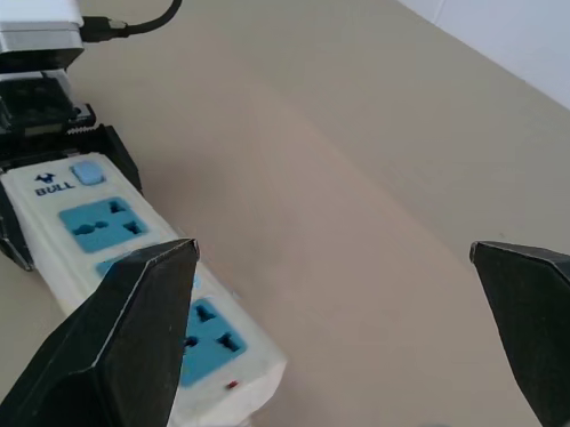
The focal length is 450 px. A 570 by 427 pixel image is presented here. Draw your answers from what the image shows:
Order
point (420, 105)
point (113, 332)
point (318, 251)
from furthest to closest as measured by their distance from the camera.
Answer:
1. point (420, 105)
2. point (318, 251)
3. point (113, 332)

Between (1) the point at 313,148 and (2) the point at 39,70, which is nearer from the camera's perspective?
(2) the point at 39,70

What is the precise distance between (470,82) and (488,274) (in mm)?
524

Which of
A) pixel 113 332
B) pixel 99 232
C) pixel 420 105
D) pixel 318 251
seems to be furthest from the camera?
pixel 420 105

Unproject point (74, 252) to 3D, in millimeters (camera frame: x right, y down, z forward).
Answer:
(-98, 18, 214)

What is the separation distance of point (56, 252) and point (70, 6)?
0.125 metres

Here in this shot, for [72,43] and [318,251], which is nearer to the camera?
[72,43]

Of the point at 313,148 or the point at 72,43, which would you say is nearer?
the point at 72,43

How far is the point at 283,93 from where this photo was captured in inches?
17.60

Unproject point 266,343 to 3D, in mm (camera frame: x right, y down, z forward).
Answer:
(-8, 55, 195)

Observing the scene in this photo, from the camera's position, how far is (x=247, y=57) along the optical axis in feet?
1.556

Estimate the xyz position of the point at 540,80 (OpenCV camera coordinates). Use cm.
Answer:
(34.3, -17.9, 59.0)

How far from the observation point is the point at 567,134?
521 mm

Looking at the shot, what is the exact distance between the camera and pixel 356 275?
12.66 inches

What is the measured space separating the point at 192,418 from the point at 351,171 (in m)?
0.272

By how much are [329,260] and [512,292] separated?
241 millimetres

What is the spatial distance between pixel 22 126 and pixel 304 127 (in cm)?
24.0

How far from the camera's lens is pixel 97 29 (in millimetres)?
254

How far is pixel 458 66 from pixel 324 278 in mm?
397

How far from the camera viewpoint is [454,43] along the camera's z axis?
60.8 cm

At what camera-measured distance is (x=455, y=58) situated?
1.908 feet

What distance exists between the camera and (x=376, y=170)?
40.4cm

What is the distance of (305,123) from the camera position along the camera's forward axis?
0.424 meters
